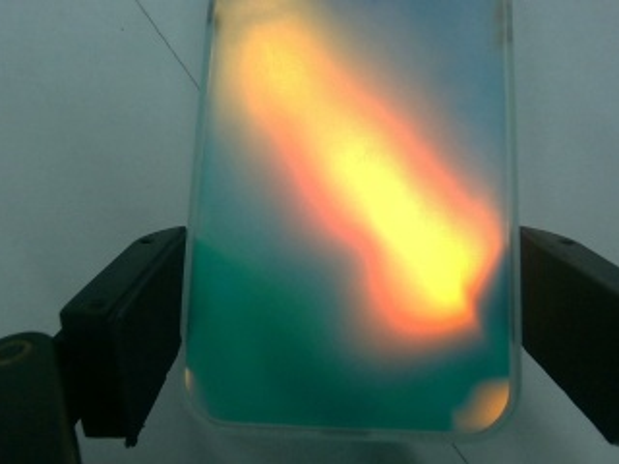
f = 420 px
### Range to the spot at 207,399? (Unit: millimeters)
80 millimeters

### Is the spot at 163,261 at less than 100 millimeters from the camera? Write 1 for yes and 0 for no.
1

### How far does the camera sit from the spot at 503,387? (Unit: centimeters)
8.0 centimeters

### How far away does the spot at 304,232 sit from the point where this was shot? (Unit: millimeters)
84 millimeters

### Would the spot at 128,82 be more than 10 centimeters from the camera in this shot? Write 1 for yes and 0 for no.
1

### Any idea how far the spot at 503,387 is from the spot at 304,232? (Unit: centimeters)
4.8 centimeters

